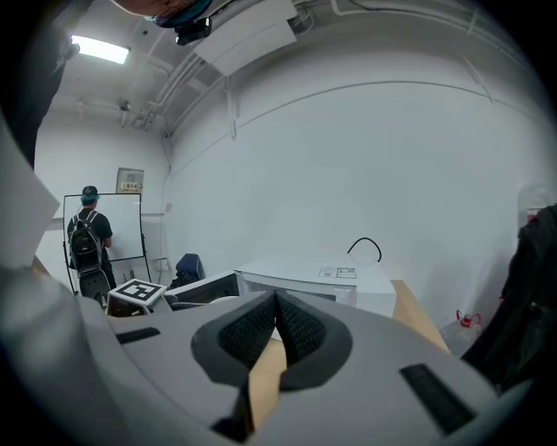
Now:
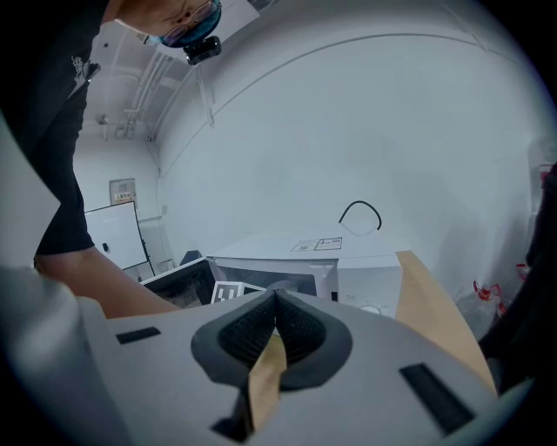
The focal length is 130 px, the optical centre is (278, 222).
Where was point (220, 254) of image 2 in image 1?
[248, 270]
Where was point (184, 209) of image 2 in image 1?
[191, 212]
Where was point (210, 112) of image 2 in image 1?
[233, 125]
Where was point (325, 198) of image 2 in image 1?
[332, 226]
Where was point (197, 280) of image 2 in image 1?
[224, 291]
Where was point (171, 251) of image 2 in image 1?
[168, 250]
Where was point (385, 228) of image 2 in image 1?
[384, 261]
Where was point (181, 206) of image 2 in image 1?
[188, 208]
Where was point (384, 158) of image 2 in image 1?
[388, 198]
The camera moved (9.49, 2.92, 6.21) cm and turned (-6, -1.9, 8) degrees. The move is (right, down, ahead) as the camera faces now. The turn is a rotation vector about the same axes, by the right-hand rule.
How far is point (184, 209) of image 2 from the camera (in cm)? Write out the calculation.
In image 1: (191, 212)
Lens distortion: too large to triangulate
Estimated depth: about 138.3 cm
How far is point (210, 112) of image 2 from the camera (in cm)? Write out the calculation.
In image 1: (233, 125)
Lens distortion: too large to triangulate
Estimated depth: about 92.9 cm
